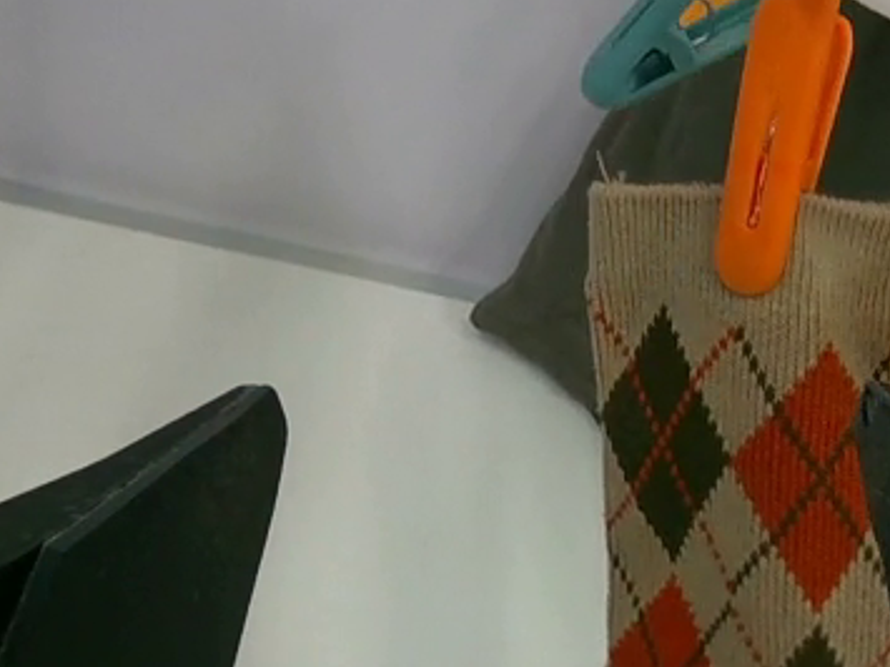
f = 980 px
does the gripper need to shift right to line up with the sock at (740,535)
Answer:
Yep.
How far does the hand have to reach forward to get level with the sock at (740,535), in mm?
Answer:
10
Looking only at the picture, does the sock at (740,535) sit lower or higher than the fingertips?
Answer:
Lower.
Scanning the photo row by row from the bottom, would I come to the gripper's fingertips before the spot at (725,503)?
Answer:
Nope.
